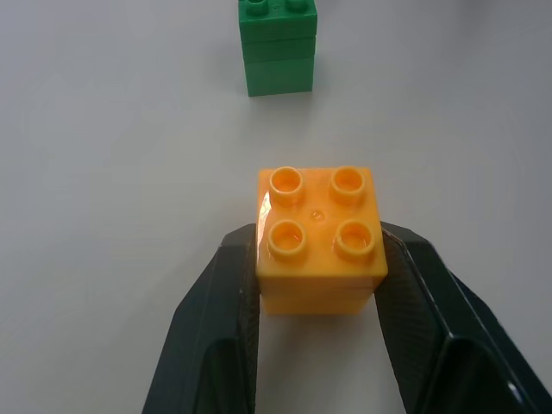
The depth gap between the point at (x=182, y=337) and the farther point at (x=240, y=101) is 9.2 cm.
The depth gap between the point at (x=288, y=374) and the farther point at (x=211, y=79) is 7.0 cm.
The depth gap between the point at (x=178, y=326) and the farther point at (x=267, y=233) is 2.1 cm.
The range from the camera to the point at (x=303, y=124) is 14.4 cm.
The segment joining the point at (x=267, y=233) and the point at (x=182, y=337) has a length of 3.2 cm.
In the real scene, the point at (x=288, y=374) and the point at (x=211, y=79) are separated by 13.2 cm, point to point.
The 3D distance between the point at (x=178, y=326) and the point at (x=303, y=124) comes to 10.4 cm.
